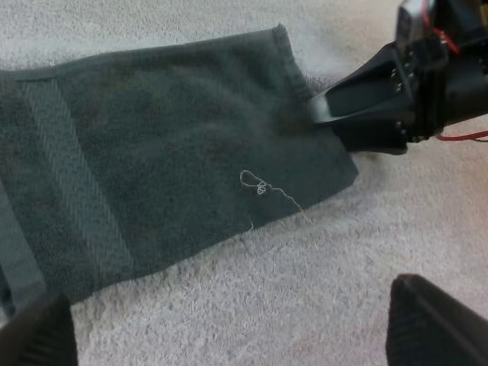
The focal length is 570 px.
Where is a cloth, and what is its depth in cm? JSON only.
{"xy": [103, 162], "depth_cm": 37.5}
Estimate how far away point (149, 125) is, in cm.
40.4
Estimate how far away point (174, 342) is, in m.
0.35
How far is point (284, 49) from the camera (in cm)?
51.0
